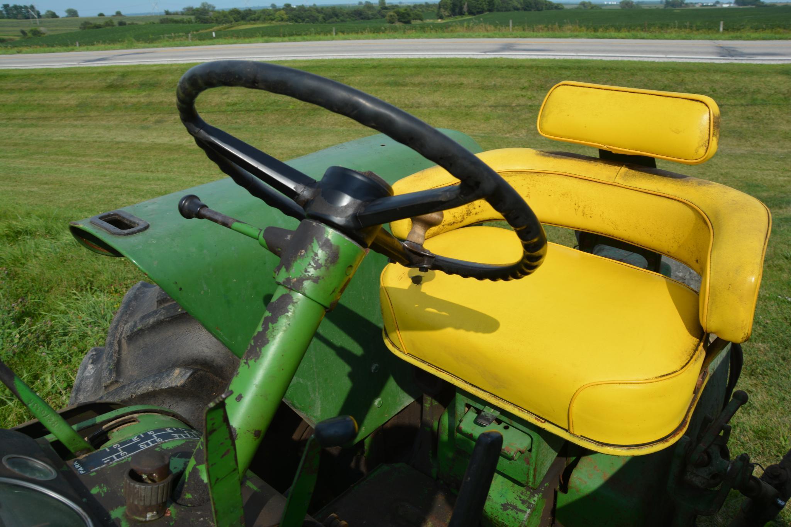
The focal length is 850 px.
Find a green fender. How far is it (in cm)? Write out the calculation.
Location: (248, 284)
Edge pixels: (143, 202), (418, 392)
Span in pixels = sqrt((418 - 143)**2 + (392 - 202)**2) = 334 px
True span ~ 51.9 cm
Depth = focal length * true span / span in pixels = 850 * 51.9 / 334 = 132.1 cm
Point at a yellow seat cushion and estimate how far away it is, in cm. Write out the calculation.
Location: (554, 340)
Edge pixels: (383, 288), (701, 383)
Span in pixels = sqrt((701 - 383)**2 + (383 - 288)**2) = 332 px
True span ~ 48.1 cm
Depth = focal length * true span / span in pixels = 850 * 48.1 / 332 = 123.1 cm
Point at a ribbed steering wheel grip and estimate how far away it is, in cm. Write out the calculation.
Location: (382, 123)
Edge pixels: (186, 73), (543, 234)
Span in pixels = sqrt((543 - 186)**2 + (234 - 73)**2) = 392 px
True span ~ 40.0 cm
Depth = focal length * true span / span in pixels = 850 * 40.0 / 392 = 86.7 cm
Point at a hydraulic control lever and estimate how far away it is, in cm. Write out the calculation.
Location: (246, 229)
Edge pixels: (179, 202), (287, 243)
Span in pixels = sqrt((287 - 179)**2 + (243 - 202)**2) = 116 px
True span ~ 13.4 cm
Depth = focal length * true span / span in pixels = 850 * 13.4 / 116 = 98.2 cm
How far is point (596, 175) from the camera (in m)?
1.485
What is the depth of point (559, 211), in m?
1.549
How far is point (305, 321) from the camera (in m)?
0.853
